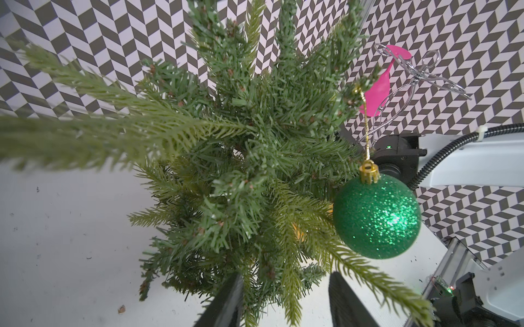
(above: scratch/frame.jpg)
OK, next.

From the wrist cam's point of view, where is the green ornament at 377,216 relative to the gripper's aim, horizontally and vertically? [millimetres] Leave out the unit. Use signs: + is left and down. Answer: [-70, -7]
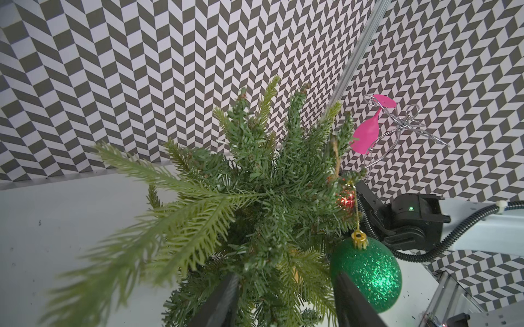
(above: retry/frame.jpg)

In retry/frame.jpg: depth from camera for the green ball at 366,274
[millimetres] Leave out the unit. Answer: 145
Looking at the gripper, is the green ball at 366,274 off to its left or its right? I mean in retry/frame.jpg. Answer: right
